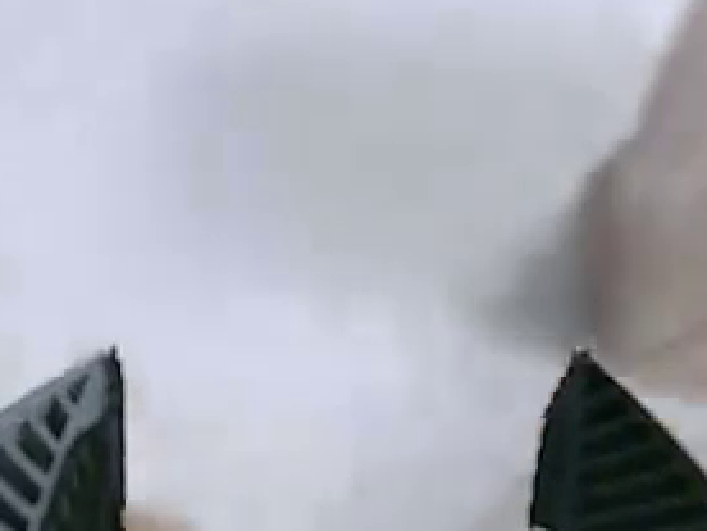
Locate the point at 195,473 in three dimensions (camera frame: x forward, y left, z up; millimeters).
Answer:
(320, 43, -57)

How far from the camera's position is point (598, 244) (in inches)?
12.88

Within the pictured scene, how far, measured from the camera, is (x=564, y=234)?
0.335 m

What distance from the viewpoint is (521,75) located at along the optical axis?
0.347 meters

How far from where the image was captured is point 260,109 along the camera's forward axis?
0.346 meters

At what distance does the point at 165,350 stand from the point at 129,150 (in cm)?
6.2

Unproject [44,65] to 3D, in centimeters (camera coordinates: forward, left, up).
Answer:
(35.0, 9.6, 6.2)

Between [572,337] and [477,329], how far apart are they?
25 millimetres

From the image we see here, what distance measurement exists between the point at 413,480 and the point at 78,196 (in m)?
0.126

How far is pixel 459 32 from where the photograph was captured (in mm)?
351

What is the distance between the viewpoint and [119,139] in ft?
1.128

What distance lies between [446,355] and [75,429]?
0.722 feet

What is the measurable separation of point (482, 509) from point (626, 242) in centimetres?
8.0

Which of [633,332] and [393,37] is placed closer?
[633,332]

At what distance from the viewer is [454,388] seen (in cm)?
32.5

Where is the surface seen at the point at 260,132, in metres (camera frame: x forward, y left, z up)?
(0.344, 0.028, 0.040)

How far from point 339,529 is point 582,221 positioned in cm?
10.8

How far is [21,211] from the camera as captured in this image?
1.110 feet

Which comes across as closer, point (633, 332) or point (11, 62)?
point (633, 332)

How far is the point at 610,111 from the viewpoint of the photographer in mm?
345
